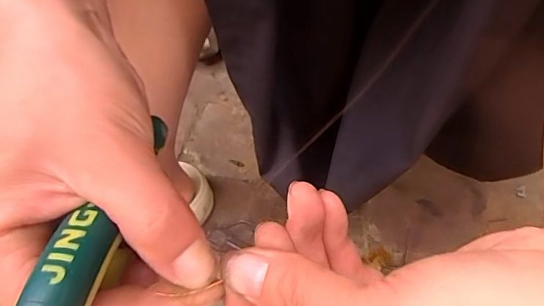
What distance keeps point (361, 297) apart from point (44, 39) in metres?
0.14

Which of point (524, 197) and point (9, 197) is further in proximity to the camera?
point (524, 197)

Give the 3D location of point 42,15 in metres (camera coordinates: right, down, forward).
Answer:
(-0.085, -0.051, 0.173)

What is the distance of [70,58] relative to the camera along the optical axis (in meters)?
0.16

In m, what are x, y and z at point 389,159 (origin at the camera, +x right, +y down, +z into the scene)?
(0.076, 0.004, 0.277)

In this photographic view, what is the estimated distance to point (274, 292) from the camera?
0.455 ft

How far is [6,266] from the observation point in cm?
14.3

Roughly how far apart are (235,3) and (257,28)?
0.02 meters

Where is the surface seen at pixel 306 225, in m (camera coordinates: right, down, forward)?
(0.013, 0.025, 0.152)

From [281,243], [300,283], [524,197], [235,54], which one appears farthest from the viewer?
[524,197]

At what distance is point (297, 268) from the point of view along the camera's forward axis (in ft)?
0.45

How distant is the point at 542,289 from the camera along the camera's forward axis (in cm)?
10.7

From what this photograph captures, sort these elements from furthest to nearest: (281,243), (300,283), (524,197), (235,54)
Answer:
(524,197) > (235,54) > (281,243) > (300,283)

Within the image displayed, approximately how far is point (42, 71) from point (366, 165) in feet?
0.64

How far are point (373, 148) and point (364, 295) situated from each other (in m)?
0.18

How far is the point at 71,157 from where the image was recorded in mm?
147

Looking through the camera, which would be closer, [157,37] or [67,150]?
[67,150]

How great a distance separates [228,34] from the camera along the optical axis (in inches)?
10.93

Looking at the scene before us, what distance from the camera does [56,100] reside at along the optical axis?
0.498 feet

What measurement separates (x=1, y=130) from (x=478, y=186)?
51.4 centimetres

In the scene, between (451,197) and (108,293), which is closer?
(108,293)

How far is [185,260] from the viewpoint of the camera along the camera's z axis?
0.478ft

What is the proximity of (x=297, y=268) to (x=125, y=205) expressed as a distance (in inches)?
2.23
